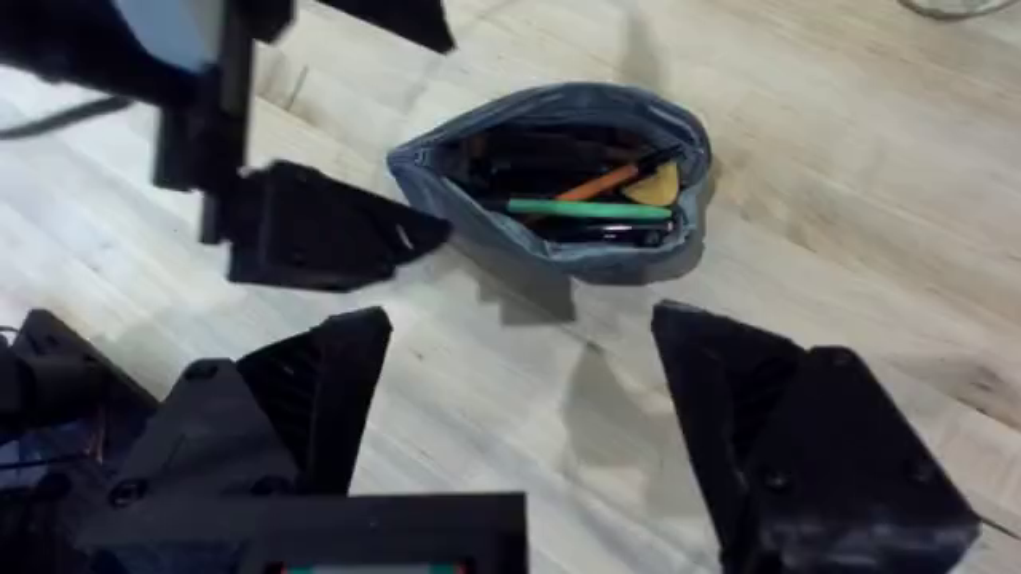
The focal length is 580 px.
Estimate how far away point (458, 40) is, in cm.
49.5
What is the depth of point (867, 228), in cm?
39.4
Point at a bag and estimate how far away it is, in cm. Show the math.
Position in the image: (632, 110)
Edges: (392, 150), (698, 197)
Span in pixels = √((698 − 392)² + (197 − 150)²) = 310 px
Real span ≈ 21.1 cm
Distance = focal length × real span / span in pixels = 580 × 21.1 / 310 = 39.5 cm
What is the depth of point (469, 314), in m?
0.464
